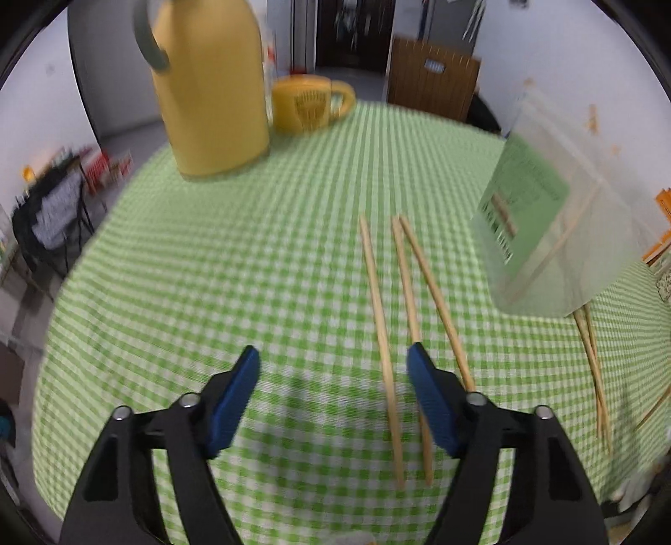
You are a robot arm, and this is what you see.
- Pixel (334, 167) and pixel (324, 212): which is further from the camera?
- Pixel (334, 167)
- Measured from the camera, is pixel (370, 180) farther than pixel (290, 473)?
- Yep
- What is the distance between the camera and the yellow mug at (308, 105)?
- ~313 millimetres
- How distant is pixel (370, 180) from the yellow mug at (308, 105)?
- ~160 millimetres
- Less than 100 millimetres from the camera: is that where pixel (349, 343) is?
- Nope
